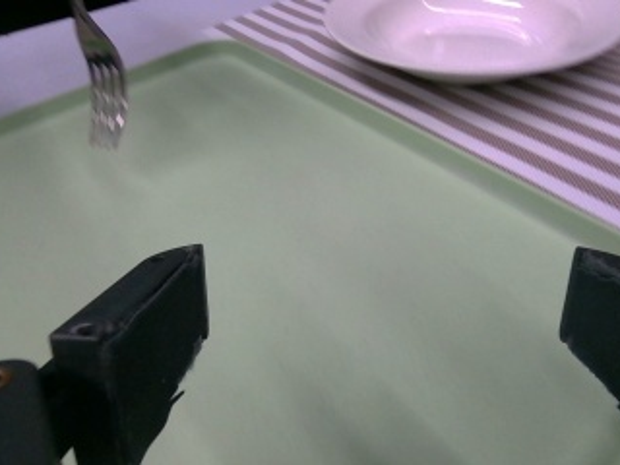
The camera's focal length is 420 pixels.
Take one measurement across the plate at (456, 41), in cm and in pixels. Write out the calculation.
Physical size ≈ 17.1 cm
Opposite edges: (338, 41), (619, 41)
Size in pixels = 619 - 338 = 281 px
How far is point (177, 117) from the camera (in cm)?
29.3
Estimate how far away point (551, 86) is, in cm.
28.7
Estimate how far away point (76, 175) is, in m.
0.255
